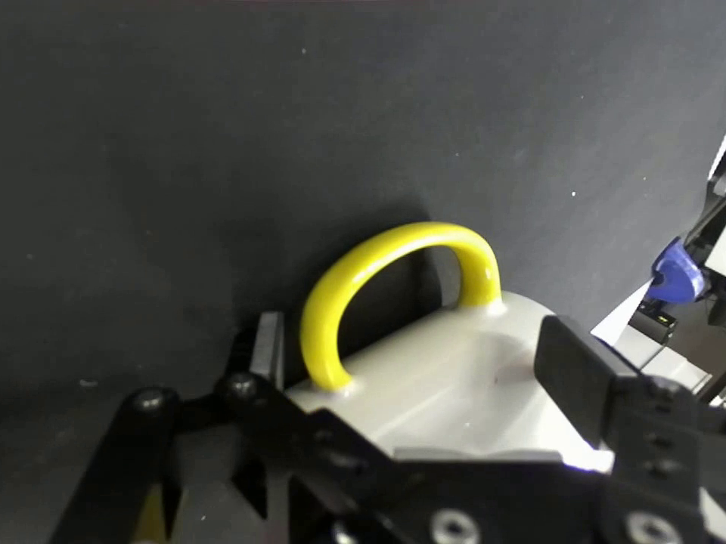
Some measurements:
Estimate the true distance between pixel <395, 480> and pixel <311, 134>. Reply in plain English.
It comes to 8.4 cm.

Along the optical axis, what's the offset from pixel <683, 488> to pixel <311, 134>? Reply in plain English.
4.6 cm.

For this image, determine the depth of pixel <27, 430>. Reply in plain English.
Close to 11.8 cm.

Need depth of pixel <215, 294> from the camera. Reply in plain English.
Around 13.6 cm.

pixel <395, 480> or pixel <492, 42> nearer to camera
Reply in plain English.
Pixel <395, 480> is the nearer one.

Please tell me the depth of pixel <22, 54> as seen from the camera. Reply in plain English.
8.0 cm or so.

